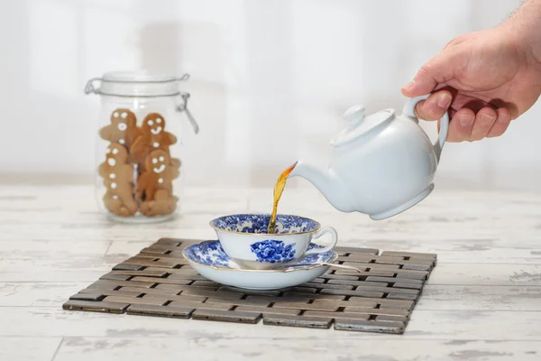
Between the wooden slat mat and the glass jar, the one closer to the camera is the wooden slat mat.
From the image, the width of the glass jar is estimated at 0.12m.
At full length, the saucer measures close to 0.13m.
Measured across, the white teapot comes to 0.13m.
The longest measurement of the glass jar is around 0.18m.
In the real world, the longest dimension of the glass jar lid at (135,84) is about 0.12m.
